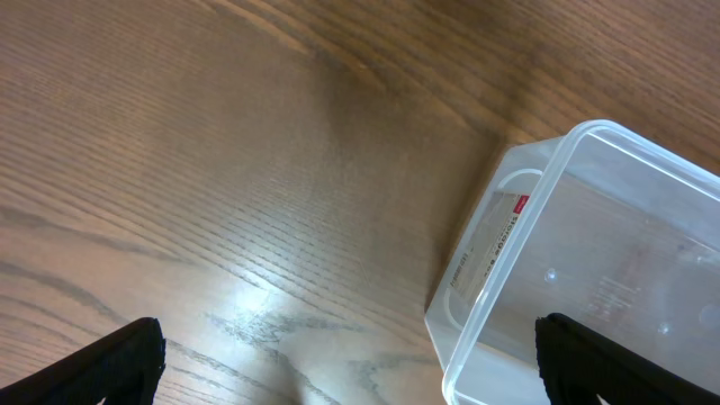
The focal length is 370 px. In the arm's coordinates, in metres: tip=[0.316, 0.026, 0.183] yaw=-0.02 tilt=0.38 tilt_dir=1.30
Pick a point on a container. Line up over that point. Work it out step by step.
Container: at (588, 245)
Where the gripper would land: (336, 225)
Error right in the picture ≈ 0.213 m
Error up in the picture ≈ -0.018 m
Picture right, in the arm's axes = (cos(yaw), sin(yaw)) = (cos(-0.02), sin(-0.02)) = (1.000, -0.020)
Picture up, in the arm's axes = (-sin(yaw), cos(yaw)) = (0.020, 1.000)
Move = error right · picture right + error up · picture up = 0.213 · (1.000, -0.020) + (-0.018) · (0.020, 1.000) = (0.213, -0.022) m
New position = tip + move = (0.316, 0.026) + (0.213, -0.022) = (0.529, 0.004) m
Distance to move = √(0.213² + (-0.022)²) = 0.214 m
Lined up already (within 0.02 m)? 0.214 ≥ 0.02, so no
